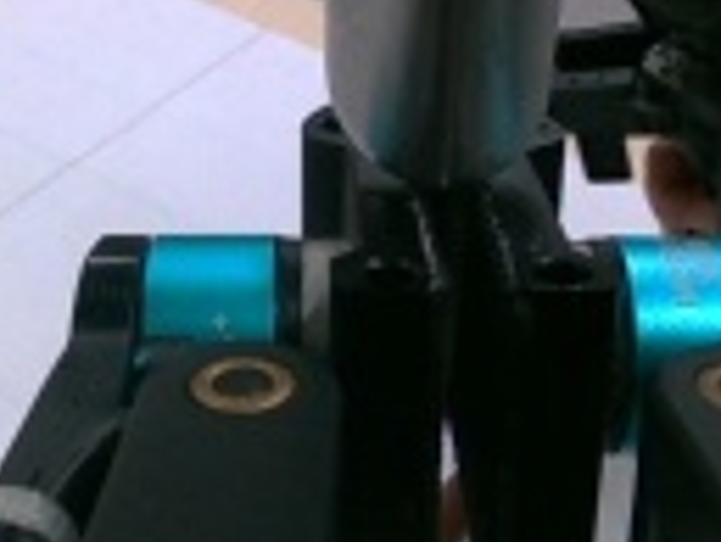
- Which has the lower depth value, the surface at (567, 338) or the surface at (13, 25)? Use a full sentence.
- From the camera's viewpoint, the closer of the surface at (567, 338) and the surface at (13, 25) is the surface at (567, 338).
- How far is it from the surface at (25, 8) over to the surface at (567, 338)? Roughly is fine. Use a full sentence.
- The actual distance between the surface at (25, 8) and the surface at (567, 338) is close to 62 cm.
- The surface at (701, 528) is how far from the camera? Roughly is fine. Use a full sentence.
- From the viewpoint of this photo, the surface at (701, 528) is 7 cm away.
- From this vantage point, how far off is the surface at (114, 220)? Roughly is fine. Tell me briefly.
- The surface at (114, 220) sits 52 cm from the camera.
